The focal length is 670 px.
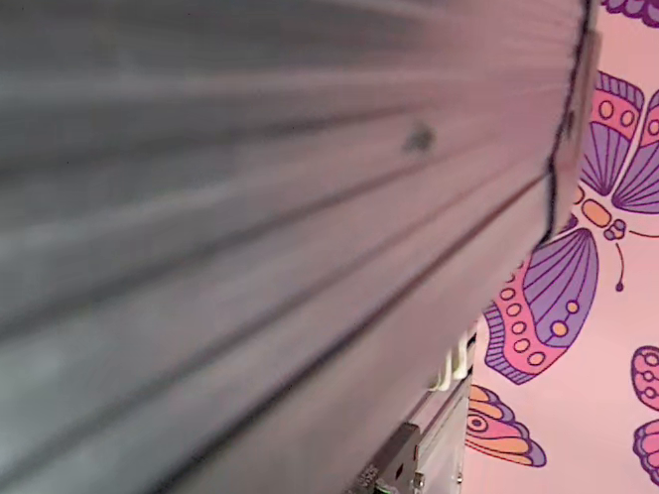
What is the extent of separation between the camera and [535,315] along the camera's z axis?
663mm

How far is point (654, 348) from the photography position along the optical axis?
0.64 metres

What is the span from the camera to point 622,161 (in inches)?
24.18

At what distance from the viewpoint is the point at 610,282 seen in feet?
2.10

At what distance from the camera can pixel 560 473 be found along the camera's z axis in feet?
2.26
